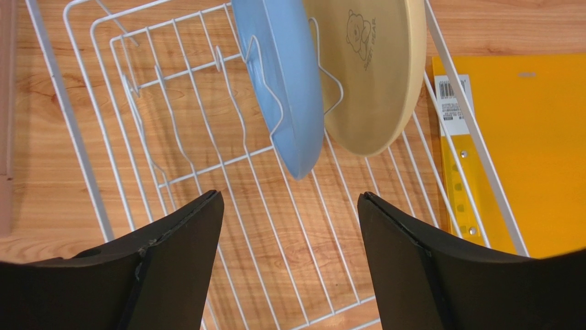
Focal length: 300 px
### Say which is nearer to the lens: the blue plate near 285,82 or the cream-tan plate near 371,75.
Options: the blue plate | the cream-tan plate
the blue plate

### Say which is nearer to the lens: the surface at 316,180 or the surface at 139,310.
Options: the surface at 316,180 | the surface at 139,310
the surface at 139,310

### Say which is nearer to the lens: the surface at 125,276 or the surface at 355,270.
Options: the surface at 125,276 | the surface at 355,270
the surface at 125,276

